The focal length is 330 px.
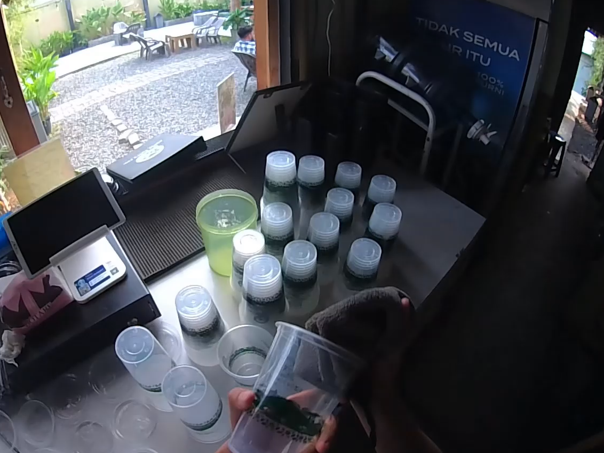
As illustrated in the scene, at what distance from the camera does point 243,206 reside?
2.357 ft

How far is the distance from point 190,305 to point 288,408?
11.28 inches

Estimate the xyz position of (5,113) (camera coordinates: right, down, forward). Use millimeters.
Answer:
(-691, -278, 503)

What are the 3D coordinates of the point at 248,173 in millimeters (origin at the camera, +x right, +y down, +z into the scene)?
(-157, -157, 957)

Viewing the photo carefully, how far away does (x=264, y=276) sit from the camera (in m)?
0.491

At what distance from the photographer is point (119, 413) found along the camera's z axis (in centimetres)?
43.7

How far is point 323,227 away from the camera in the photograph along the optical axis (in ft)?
2.056

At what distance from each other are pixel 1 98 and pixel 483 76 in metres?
1.444

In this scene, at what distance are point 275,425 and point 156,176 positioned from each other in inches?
38.73

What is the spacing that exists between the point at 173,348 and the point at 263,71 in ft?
2.773

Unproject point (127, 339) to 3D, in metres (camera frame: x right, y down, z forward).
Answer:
(-0.230, 0.152, 0.375)

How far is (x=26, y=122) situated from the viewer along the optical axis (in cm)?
54.9

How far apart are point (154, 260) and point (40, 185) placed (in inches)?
12.75

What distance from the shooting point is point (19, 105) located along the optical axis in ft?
1.697

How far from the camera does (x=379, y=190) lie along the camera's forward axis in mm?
701

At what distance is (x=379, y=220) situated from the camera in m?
0.626

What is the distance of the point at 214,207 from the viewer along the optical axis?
0.687 m

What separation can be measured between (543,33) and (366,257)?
0.988 m
